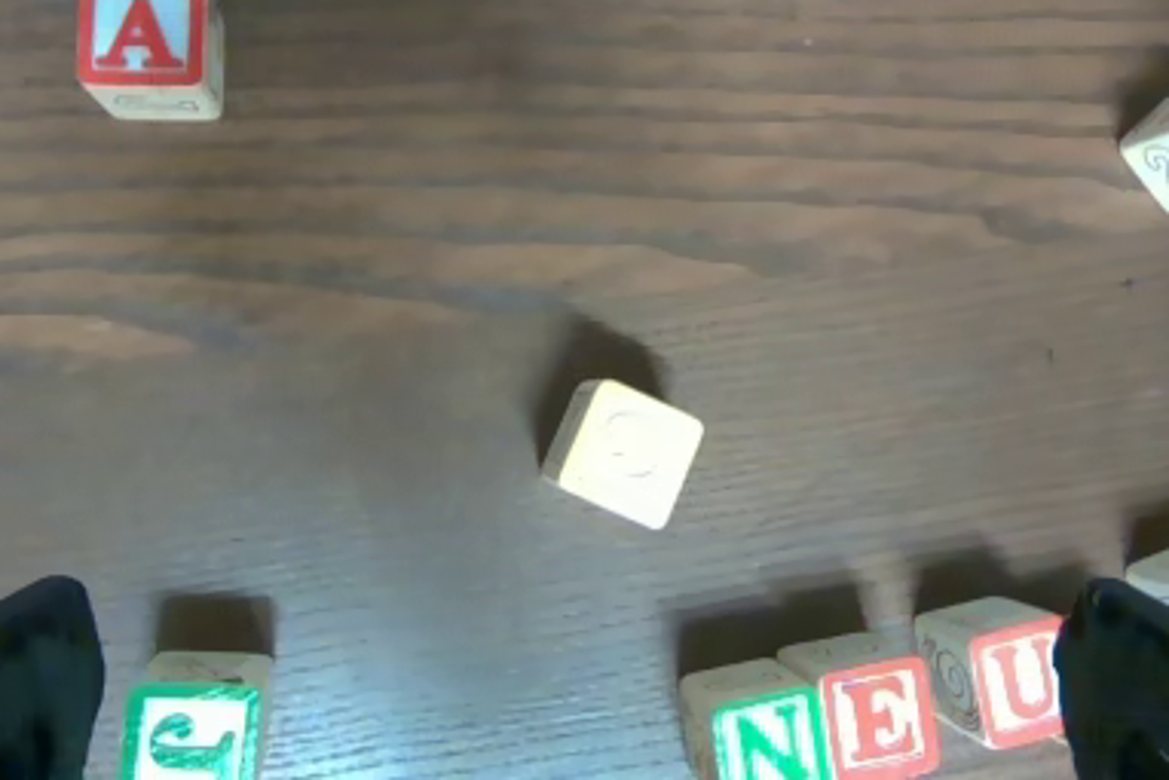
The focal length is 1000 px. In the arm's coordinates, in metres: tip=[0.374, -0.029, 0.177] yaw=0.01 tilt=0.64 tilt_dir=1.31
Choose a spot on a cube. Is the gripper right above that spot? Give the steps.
Cube: pixel (151, 47)
Spot straight below the gripper: (436, 507)
Error right in the picture ≈ -0.075 m
Error up in the picture ≈ 0.113 m
Picture right, in the arm's axes = (cos(yaw), sin(yaw)) = (cos(0.01), sin(0.01)) = (1.000, 0.010)
Picture up, in the arm's axes = (-sin(yaw), cos(yaw)) = (-0.010, 1.000)
Move = error right × picture right + error up × picture up = -0.075 × (1.000, 0.010) + 0.113 × (-0.010, 1.000) = (-0.076, 0.112) m
New position = tip + move = (0.374, -0.029) + (-0.076, 0.112) = (0.298, 0.083) m
Distance to move = √((-0.076)² + 0.112²) = 0.135 m
Lined up (within 0.02 m)? 0.135 ≥ 0.02, so no
